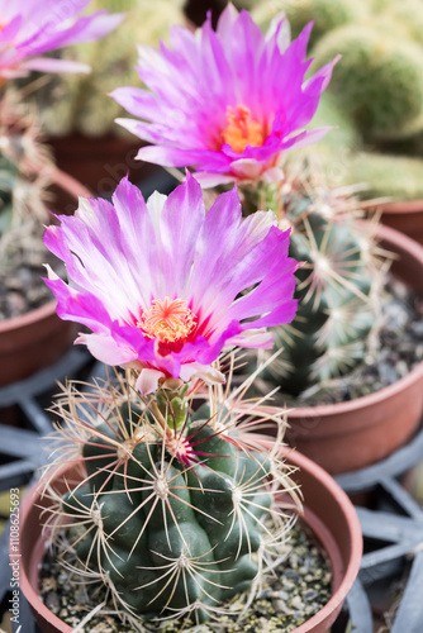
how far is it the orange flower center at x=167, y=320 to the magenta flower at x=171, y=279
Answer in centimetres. Around 1.5 centimetres
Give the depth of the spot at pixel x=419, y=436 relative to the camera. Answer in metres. Around 0.474 metres
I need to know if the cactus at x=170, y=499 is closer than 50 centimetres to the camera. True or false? True
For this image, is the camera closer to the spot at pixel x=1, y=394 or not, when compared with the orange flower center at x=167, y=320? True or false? False
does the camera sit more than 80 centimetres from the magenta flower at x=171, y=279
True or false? False
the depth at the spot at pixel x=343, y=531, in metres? Around 0.383 metres
